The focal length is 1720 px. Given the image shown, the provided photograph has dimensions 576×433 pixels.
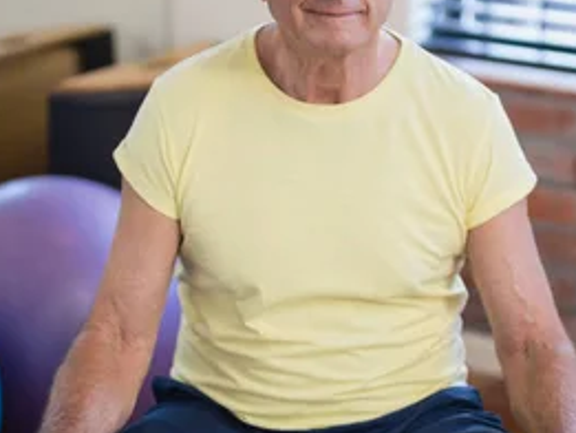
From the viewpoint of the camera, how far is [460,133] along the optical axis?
204cm

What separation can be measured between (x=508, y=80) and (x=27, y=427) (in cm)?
114

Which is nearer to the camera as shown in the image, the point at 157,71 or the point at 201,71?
the point at 201,71

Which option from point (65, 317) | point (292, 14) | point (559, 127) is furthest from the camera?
point (559, 127)

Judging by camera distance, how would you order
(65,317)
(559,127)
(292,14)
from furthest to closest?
(559,127)
(65,317)
(292,14)

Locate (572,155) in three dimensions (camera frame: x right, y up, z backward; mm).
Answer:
(540, 115, -3251)

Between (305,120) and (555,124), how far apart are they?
1313mm

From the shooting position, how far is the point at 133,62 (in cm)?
352

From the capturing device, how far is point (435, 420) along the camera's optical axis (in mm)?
2022

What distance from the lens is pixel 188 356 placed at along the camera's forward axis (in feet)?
6.95

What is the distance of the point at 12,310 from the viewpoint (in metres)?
2.76

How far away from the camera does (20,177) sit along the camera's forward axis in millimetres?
3325

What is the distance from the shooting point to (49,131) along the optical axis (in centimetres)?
328

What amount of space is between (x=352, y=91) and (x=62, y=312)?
34.7 inches

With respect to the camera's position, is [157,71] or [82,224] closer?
[82,224]

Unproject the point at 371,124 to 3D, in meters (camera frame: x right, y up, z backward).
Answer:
(0.10, 0.11, -2.03)

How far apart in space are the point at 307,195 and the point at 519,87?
4.42 feet

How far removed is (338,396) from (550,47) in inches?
59.8

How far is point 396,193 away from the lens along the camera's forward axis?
79.5 inches

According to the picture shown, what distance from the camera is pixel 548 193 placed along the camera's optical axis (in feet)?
10.8

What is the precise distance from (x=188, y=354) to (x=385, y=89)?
405 millimetres

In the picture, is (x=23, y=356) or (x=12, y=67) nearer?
(x=23, y=356)

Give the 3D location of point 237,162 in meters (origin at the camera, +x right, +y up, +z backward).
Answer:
(-0.06, 0.06, -2.03)
